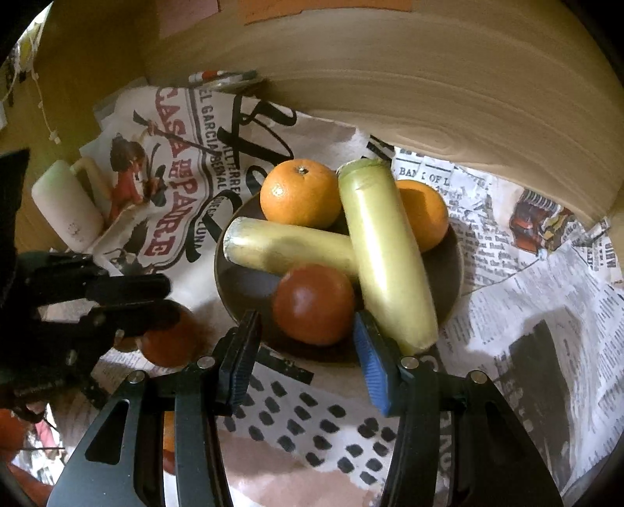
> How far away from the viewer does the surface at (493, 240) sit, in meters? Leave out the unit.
0.189
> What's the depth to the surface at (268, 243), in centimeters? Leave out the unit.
15.6
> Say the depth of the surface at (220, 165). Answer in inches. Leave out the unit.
9.7
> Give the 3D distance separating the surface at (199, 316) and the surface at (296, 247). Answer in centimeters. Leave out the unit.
9.6
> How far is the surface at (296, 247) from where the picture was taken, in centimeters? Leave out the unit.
15.2
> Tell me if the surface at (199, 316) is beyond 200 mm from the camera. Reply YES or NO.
NO
